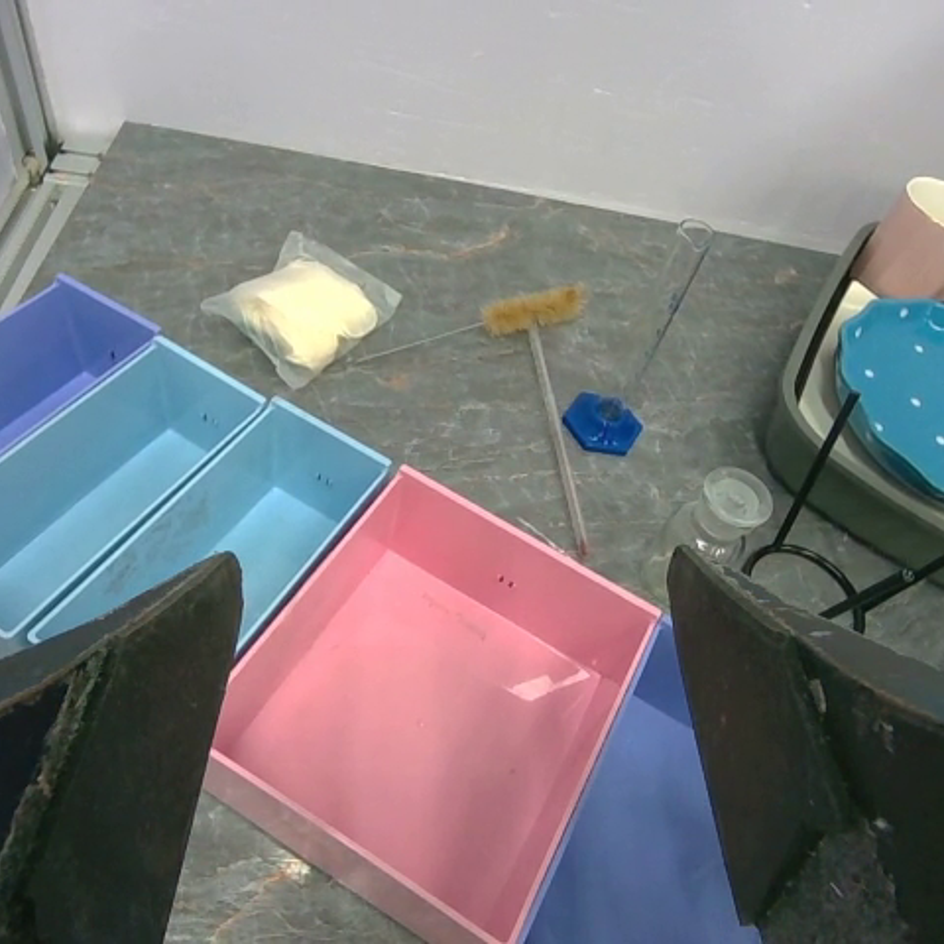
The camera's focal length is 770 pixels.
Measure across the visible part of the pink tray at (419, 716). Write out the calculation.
True size ≈ 17.4 cm
Edge pixels: (337, 876), (530, 539)
Size in pixels = √((530 - 337)² + (876 - 539)²) = 388 px
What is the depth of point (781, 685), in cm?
9.7
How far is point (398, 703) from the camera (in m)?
0.396
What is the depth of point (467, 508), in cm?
39.0
